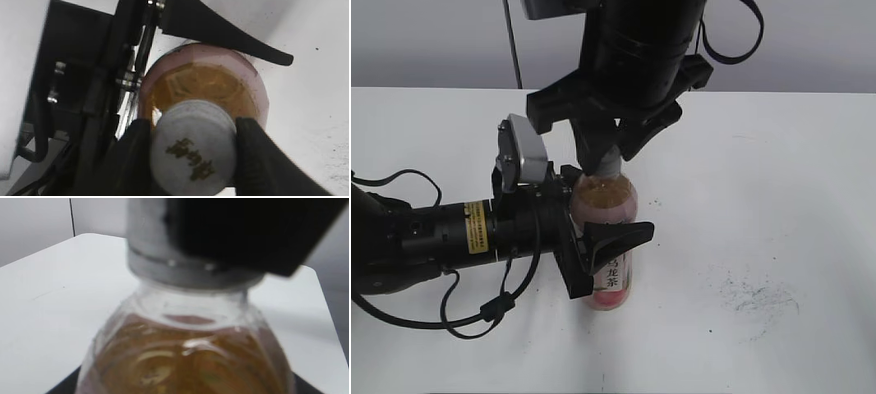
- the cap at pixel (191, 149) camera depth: 4 inches
